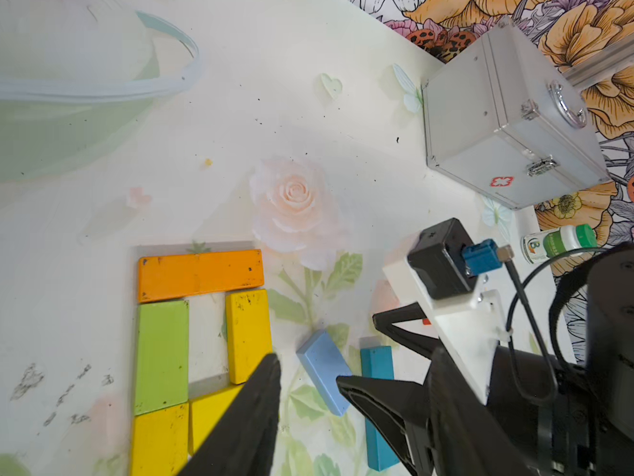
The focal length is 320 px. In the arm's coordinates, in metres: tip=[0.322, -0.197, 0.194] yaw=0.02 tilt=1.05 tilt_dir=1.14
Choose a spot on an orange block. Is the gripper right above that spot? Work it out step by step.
Orange block: at (177, 275)
Spot straight below the gripper: (199, 357)
Gap right in the picture ≈ -0.027 m
Gap up in the picture ≈ 0.051 m
Picture right, in the arm's axes = (cos(yaw), sin(yaw)) = (cos(0.02), sin(0.02)) = (1.000, 0.020)
Picture up, in the arm's axes = (-sin(yaw), cos(yaw)) = (-0.020, 1.000)
Move = gap right × picture right + gap up × picture up = -0.027 × (1.000, 0.020) + 0.051 × (-0.020, 1.000) = (-0.028, 0.050) m
New position = tip + move = (0.322, -0.197) + (-0.028, 0.050) = (0.294, -0.147) m
Length of the move = √((-0.028)² + 0.050²) = 0.057 m
Lined up (within 0.02 m)? 0.057 ≥ 0.02, so no
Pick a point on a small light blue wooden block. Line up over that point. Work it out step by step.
Small light blue wooden block: at (318, 353)
Spot straight below the gripper: (199, 357)
Gap right in the picture ≈ 0.092 m
Gap up in the picture ≈ 0.001 m
Picture right, in the arm's axes = (cos(yaw), sin(yaw)) = (cos(0.02), sin(0.02)) = (1.000, 0.020)
Picture up, in the arm's axes = (-sin(yaw), cos(yaw)) = (-0.020, 1.000)
Move = gap right × picture right + gap up × picture up = 0.092 × (1.000, 0.020) + 0.001 × (-0.020, 1.000) = (0.092, 0.003) m
New position = tip + move = (0.322, -0.197) + (0.092, 0.003) = (0.414, -0.194) m
Length of the move = √(0.092² + 0.003²) = 0.092 m
Lined up to begin with (within 0.02 m)? 0.092 ≥ 0.02, so no
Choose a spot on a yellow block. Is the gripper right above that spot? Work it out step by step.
Yellow block: at (161, 428)
Spot straight below the gripper: (199, 357)
Gap right in the picture ≈ -0.018 m
Gap up in the picture ≈ -0.037 m
Picture right, in the arm's axes = (cos(yaw), sin(yaw)) = (cos(0.02), sin(0.02)) = (1.000, 0.020)
Picture up, in the arm's axes = (-sin(yaw), cos(yaw)) = (-0.020, 1.000)
Move = gap right × picture right + gap up × picture up = -0.018 × (1.000, 0.020) + (-0.037) × (-0.020, 1.000) = (-0.017, -0.037) m
New position = tip + move = (0.322, -0.197) + (-0.017, -0.037) = (0.305, -0.234) m
Length of the move = √((-0.017)² + (-0.037)²) = 0.041 m
Lined up (within 0.02 m)? 0.041 ≥ 0.02, so no
